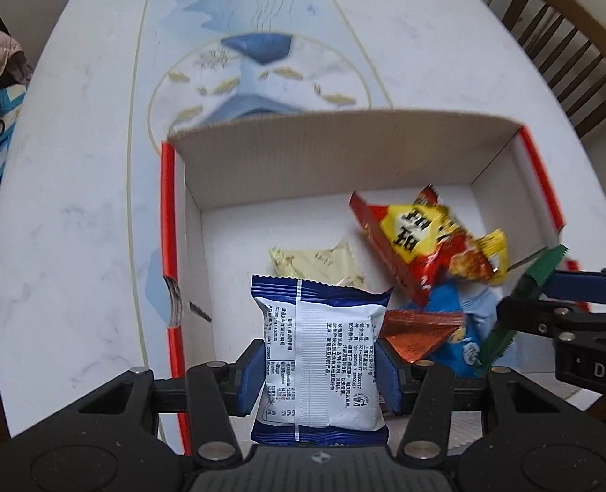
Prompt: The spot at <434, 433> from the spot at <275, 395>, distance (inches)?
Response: Roughly 3.5 inches.

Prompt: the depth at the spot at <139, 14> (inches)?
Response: Roughly 16.5 inches.

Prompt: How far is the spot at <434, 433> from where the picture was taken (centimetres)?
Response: Roughly 6.2 centimetres.

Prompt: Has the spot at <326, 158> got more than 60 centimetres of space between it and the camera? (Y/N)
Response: N.

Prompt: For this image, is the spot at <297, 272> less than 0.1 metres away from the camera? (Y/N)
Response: N.

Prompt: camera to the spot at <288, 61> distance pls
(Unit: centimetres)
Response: Roughly 38.6 centimetres.

